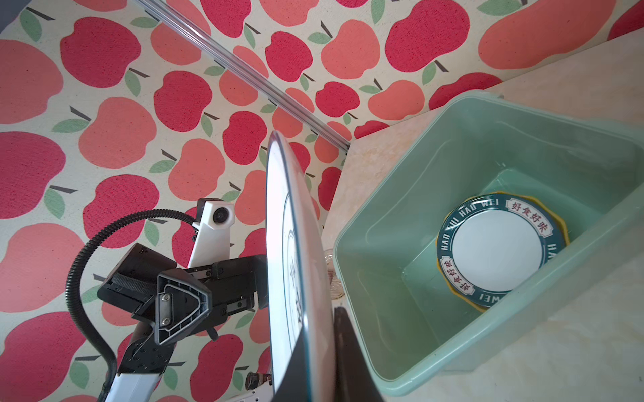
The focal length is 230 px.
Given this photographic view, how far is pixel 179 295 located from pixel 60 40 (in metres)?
0.76

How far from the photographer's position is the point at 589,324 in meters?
0.29

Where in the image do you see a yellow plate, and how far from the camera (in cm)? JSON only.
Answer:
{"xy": [562, 223], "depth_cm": 32.0}

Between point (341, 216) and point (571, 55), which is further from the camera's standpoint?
point (341, 216)

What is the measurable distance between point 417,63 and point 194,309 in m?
0.66

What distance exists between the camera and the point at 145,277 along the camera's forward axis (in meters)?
0.29

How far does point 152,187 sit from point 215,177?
169 mm

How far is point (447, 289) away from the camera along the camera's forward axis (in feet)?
1.42

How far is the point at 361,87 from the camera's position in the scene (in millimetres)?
712

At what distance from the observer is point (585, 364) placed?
0.910 ft

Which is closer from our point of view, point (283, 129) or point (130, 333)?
point (130, 333)

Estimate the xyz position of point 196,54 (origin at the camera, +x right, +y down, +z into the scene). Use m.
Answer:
(-0.418, -0.418, 0.728)

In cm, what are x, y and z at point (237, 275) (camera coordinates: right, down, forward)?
(-11.7, 10.4, 30.0)

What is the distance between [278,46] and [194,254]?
629 millimetres

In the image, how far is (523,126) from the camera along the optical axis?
0.959 ft

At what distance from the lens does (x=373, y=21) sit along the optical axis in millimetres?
523

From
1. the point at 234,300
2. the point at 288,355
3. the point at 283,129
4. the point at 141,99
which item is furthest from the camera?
the point at 283,129

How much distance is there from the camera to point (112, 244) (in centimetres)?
59.0
